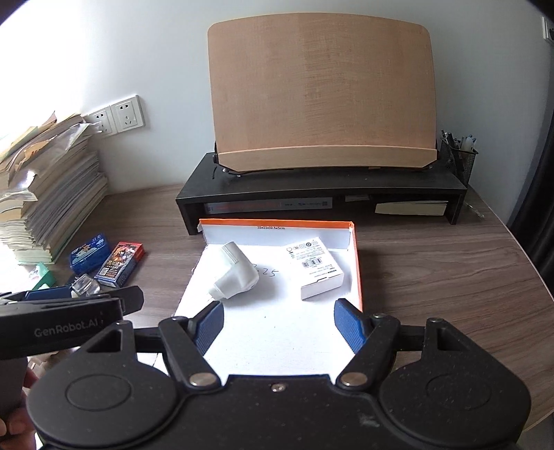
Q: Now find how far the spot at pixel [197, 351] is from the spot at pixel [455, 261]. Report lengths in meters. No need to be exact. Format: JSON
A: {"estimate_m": 0.40}
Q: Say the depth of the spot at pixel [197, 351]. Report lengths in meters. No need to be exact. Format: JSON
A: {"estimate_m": 0.07}
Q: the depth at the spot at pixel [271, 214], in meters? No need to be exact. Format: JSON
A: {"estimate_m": 0.47}
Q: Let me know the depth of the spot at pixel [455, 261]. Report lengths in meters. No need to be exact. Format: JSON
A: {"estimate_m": 0.34}
